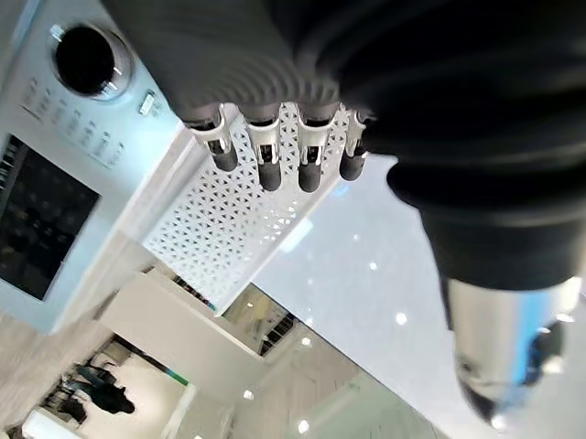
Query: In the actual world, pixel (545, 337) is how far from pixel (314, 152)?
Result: 133 millimetres.
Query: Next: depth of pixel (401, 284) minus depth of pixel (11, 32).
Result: 554 millimetres.
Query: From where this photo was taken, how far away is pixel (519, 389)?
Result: 127 millimetres.
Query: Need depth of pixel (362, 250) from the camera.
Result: 791 millimetres.
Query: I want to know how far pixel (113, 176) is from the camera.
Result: 290 millimetres.
